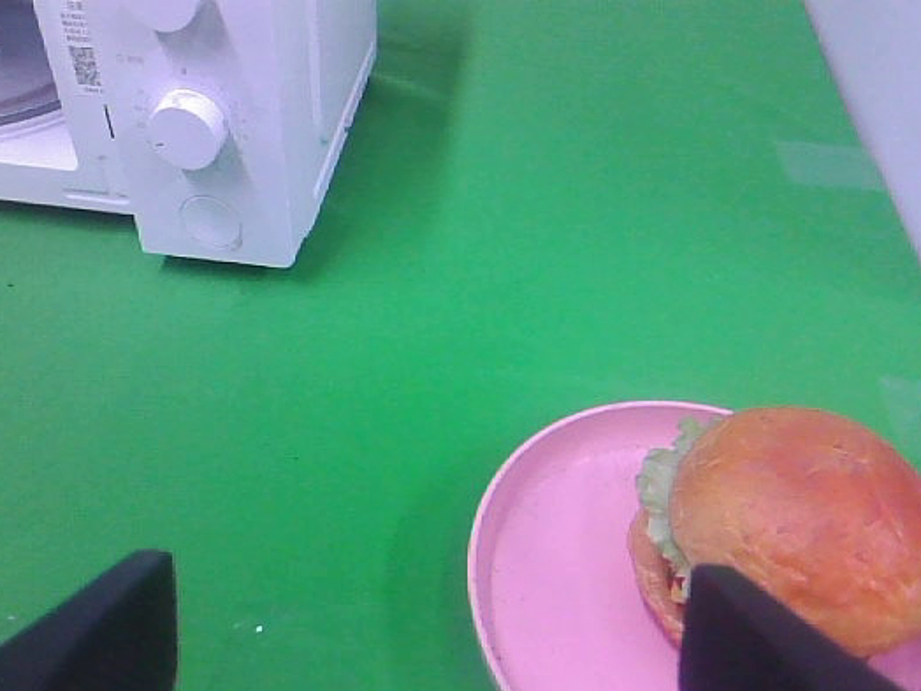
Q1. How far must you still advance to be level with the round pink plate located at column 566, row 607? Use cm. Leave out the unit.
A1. 22.2

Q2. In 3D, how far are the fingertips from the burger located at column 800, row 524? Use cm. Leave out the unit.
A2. 23.1

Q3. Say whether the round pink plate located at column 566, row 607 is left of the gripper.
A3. No

